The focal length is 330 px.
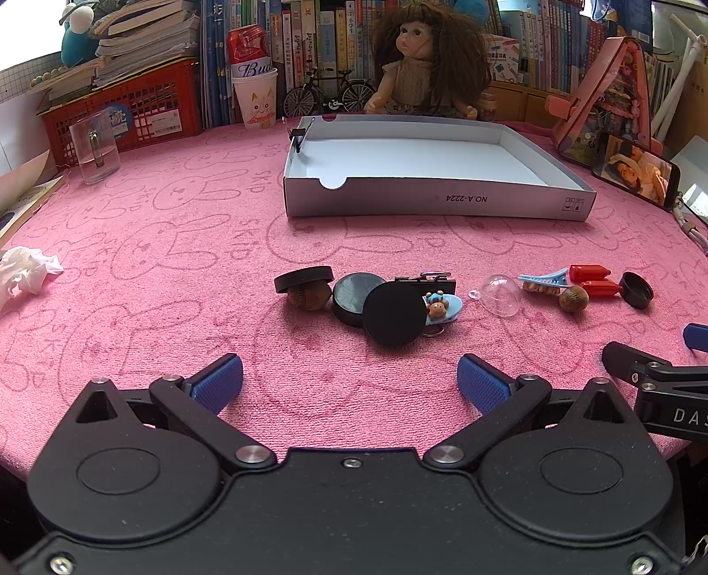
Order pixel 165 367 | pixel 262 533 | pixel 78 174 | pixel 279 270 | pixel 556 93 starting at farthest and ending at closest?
pixel 556 93 > pixel 78 174 > pixel 279 270 > pixel 165 367 > pixel 262 533

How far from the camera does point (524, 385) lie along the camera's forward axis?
8.8 centimetres

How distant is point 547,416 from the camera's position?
83 mm

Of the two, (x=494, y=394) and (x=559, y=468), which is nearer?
(x=559, y=468)

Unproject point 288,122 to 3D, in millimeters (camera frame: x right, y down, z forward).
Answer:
(-110, -271, 521)

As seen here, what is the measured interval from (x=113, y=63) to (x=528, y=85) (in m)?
0.803

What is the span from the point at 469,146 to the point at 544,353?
351 mm

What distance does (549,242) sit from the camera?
24.8 centimetres

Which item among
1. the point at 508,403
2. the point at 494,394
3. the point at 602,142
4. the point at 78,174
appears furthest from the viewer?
the point at 78,174

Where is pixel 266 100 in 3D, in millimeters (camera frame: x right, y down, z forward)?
(-139, -290, 469)

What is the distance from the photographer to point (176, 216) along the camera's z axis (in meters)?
0.276

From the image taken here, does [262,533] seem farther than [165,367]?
No

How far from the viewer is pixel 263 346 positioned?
0.168 metres

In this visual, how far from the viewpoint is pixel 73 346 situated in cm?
15.6

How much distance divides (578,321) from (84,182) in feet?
2.096

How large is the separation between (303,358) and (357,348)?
0.029m

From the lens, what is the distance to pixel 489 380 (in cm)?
11.1

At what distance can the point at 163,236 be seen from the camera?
0.820ft

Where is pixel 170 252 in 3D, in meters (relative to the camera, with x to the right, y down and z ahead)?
(-0.143, -0.021, 0.232)

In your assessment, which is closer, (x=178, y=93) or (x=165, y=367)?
(x=165, y=367)

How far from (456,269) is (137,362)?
209 millimetres

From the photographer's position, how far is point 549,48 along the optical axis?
18.55 inches

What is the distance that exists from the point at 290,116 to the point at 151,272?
443 mm
